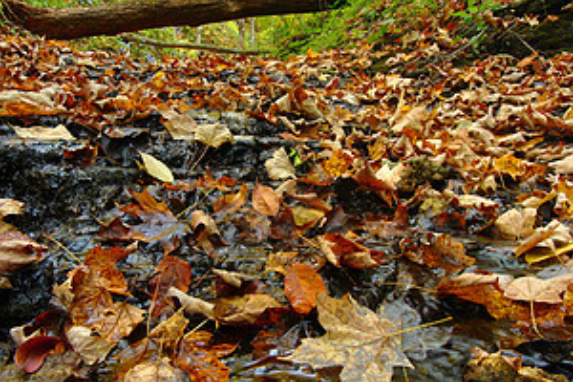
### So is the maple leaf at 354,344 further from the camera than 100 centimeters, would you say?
No

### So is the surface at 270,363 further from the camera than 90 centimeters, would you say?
No

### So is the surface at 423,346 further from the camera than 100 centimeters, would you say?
No

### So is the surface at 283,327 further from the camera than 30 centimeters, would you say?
Yes

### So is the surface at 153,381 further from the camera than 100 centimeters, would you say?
No

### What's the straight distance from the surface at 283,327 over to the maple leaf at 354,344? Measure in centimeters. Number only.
8.0

